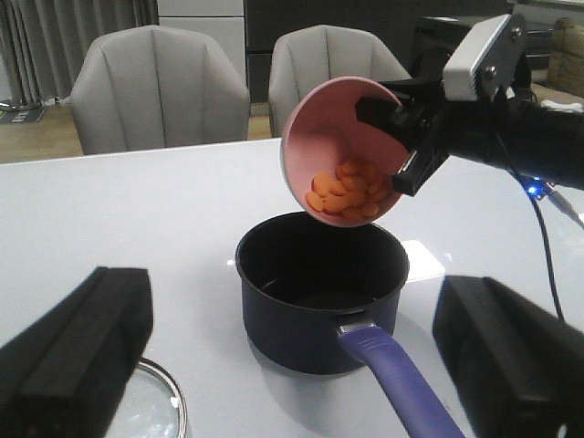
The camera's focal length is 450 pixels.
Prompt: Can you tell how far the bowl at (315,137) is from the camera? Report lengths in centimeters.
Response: 43.6 centimeters

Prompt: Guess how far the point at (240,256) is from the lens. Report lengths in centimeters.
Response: 44.1 centimeters

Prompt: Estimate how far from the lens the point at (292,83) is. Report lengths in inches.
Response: 54.0 inches

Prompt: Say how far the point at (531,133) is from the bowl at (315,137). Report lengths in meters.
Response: 0.186 meters

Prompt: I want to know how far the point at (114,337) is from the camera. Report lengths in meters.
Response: 0.094 meters

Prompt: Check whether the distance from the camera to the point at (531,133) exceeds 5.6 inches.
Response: yes

